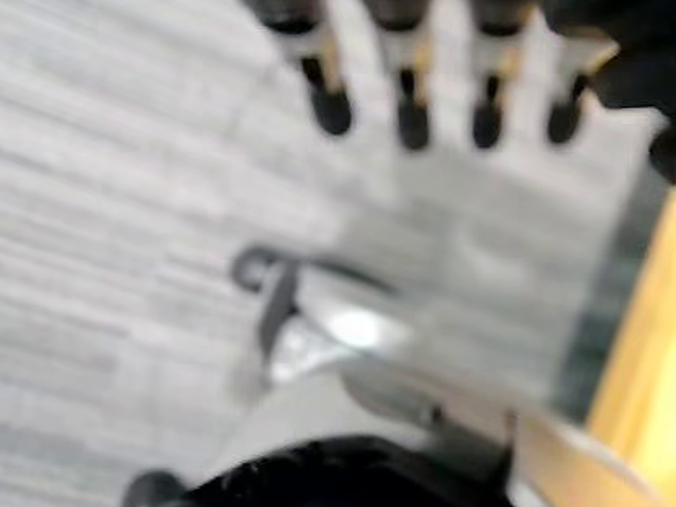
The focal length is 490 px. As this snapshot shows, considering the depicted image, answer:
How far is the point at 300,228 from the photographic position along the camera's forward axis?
559 millimetres

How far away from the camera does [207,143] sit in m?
0.55

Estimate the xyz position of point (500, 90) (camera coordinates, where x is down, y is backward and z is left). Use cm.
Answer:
(-5.2, -15.0, -5.2)

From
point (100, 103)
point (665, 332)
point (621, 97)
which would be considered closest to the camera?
point (621, 97)

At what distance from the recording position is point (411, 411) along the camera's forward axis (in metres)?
0.12

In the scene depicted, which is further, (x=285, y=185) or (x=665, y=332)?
(x=285, y=185)

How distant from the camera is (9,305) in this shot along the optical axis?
547 mm

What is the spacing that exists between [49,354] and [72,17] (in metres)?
0.34

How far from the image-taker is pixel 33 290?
548 millimetres

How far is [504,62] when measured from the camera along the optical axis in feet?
0.40

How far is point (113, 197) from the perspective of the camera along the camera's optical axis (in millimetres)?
547

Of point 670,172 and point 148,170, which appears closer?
point 670,172

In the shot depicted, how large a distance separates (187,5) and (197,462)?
1.575 ft

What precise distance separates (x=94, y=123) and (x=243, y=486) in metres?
0.52

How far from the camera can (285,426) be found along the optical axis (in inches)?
5.18

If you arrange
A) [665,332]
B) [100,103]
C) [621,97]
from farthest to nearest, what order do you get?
[100,103], [665,332], [621,97]

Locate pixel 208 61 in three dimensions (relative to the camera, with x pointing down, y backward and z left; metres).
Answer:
(-0.201, -0.543, 0.131)

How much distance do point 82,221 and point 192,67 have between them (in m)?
0.19

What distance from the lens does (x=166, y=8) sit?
53.8 cm

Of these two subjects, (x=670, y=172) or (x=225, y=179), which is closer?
(x=670, y=172)

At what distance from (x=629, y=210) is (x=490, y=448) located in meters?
0.60

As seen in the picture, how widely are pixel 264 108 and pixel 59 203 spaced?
8.68 inches

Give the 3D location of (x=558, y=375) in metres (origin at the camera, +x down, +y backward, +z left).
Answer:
(0.158, -0.596, -0.284)
